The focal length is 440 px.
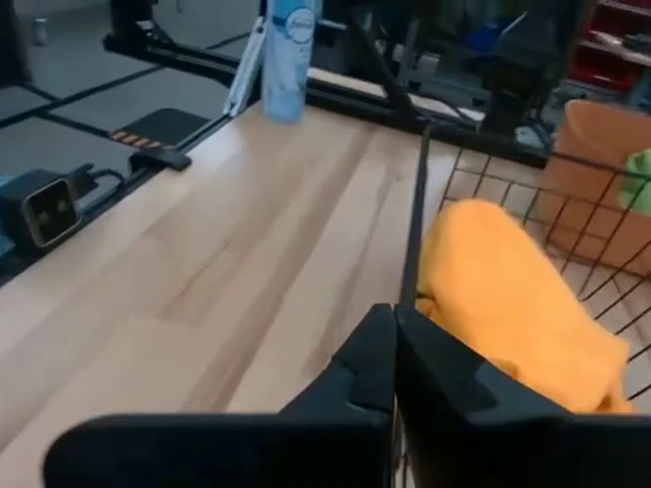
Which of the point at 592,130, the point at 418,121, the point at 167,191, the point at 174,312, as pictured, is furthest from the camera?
the point at 418,121

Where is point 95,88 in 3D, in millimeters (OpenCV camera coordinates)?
(-1274, -864, 2527)

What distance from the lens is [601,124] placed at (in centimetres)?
50.8

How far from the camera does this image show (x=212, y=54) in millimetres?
728

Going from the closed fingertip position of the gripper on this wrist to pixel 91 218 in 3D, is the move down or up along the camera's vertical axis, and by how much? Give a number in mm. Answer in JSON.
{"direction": "up", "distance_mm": 40}

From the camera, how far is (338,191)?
1.590 feet

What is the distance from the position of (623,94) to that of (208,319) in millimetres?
3539

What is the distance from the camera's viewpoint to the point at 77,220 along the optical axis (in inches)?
14.43

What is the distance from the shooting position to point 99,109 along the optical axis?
91.76 inches

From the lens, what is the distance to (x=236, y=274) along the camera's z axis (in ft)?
1.178

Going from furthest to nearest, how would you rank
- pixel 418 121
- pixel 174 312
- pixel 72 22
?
pixel 72 22 > pixel 418 121 > pixel 174 312

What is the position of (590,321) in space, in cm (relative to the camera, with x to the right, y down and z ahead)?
(18.0, 5.3, 28.8)

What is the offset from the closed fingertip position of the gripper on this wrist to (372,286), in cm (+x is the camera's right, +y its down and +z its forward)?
(2.3, 1.7, 26.3)

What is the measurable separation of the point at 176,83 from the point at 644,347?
2.879m

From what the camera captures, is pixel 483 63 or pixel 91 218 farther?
pixel 483 63

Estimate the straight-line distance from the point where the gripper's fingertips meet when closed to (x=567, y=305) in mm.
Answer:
232

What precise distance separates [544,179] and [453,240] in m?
0.265

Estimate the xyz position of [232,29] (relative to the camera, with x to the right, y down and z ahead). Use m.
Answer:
(-0.751, -1.752, 3.644)

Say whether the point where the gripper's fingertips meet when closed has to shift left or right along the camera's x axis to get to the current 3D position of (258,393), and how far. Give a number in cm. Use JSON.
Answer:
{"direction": "left", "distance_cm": 5.9}

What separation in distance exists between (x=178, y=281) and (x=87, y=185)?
126 mm

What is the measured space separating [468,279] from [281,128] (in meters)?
0.385

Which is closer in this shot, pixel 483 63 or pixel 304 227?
pixel 304 227

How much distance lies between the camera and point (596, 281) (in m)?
0.423

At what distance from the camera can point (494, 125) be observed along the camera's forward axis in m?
0.630

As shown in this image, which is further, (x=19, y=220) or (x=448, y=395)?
(x=19, y=220)

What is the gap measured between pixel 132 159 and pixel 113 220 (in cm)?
10.9

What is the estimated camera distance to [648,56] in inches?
91.90
